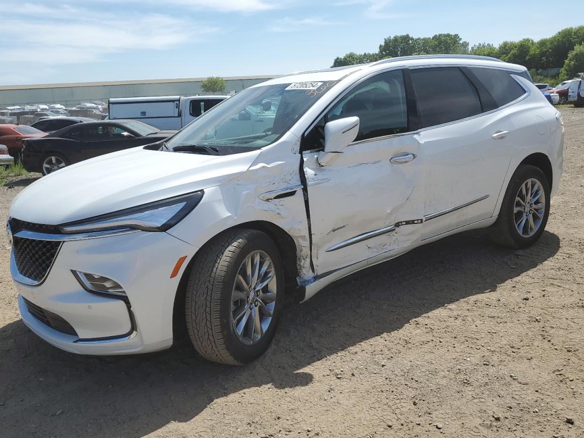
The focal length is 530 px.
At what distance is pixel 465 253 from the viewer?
5169 mm

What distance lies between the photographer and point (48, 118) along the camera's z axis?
2041cm

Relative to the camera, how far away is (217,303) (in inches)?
117

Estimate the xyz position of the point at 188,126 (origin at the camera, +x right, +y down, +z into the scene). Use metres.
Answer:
(-0.86, -0.78, 4.45)

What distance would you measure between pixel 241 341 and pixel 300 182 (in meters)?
1.06

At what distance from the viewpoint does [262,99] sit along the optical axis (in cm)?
416

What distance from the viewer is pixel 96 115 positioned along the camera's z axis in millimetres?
45322

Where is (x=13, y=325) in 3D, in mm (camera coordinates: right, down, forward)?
(-2121, 810, 4092)

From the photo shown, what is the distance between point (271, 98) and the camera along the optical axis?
13.3 ft

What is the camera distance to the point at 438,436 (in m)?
2.58

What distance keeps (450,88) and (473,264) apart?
5.33 ft

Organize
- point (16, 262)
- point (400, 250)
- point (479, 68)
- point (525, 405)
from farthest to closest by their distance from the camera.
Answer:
point (479, 68), point (400, 250), point (16, 262), point (525, 405)

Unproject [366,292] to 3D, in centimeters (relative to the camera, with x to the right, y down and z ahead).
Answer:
(61, 61, 436)

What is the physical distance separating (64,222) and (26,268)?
498mm

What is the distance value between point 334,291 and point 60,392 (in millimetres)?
2162

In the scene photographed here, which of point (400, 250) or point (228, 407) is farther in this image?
point (400, 250)

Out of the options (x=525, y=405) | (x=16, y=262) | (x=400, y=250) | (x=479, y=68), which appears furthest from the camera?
(x=479, y=68)

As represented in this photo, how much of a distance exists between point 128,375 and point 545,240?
426cm

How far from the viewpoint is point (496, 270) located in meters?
4.71

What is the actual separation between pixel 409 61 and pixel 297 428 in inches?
120

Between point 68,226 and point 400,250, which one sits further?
point 400,250

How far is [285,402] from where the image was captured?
116 inches

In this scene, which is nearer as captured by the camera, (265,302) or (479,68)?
(265,302)
